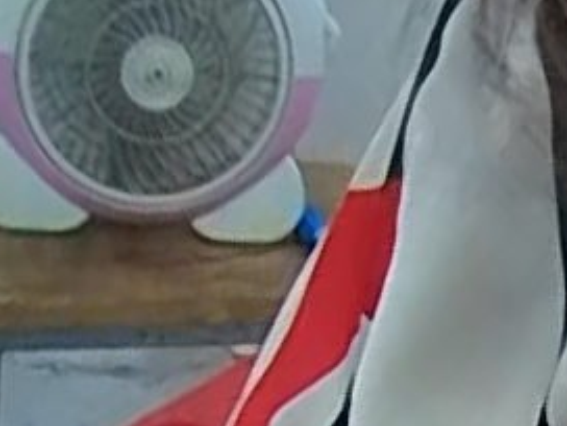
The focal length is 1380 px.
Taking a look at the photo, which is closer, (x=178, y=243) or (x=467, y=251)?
(x=467, y=251)

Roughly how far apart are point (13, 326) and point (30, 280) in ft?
0.129

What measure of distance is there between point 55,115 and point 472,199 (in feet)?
2.447

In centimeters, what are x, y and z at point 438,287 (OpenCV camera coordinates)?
(2.9, 1.4, 25.6)

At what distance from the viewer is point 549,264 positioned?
253 mm

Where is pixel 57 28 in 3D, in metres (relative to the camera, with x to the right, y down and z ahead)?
(-0.164, -0.133, 1.000)

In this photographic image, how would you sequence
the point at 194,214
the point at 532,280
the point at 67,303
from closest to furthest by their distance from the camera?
the point at 532,280 → the point at 67,303 → the point at 194,214

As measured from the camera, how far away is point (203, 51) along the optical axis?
1011mm

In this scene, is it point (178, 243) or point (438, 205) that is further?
point (178, 243)

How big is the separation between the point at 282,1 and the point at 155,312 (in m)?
0.237

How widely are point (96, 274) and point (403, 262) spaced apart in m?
0.710

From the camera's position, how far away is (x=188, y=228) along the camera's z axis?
102.0 cm

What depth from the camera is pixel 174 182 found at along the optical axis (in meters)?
1.030

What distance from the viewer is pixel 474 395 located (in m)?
0.255

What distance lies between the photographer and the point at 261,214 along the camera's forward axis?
1.037m

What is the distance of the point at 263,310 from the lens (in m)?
0.999

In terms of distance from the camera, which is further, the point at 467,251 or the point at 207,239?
the point at 207,239

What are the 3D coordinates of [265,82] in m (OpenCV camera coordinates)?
(-0.014, -0.101, 1.077)

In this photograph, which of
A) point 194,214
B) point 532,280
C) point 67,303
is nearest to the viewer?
point 532,280

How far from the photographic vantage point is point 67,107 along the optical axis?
979 mm

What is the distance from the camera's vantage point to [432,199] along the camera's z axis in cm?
25.8

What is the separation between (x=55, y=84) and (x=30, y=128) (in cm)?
4.3

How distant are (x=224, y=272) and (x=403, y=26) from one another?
0.860 feet
